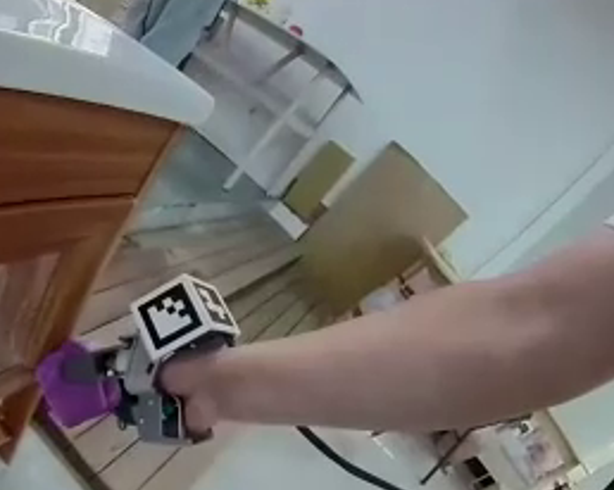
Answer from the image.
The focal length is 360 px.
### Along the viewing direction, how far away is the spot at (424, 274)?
216 centimeters

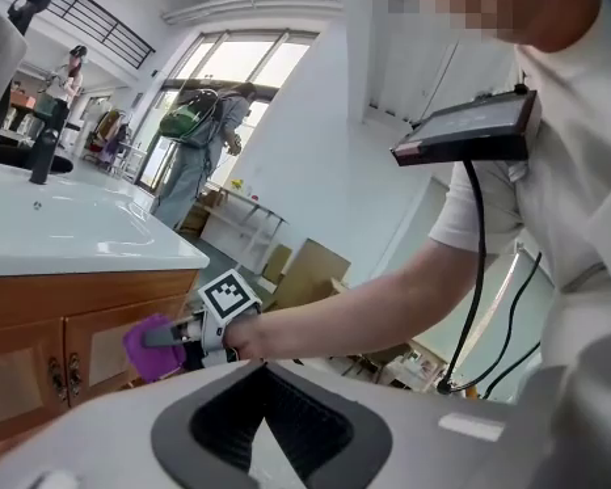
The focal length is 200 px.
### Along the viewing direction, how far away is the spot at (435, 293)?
27 centimeters

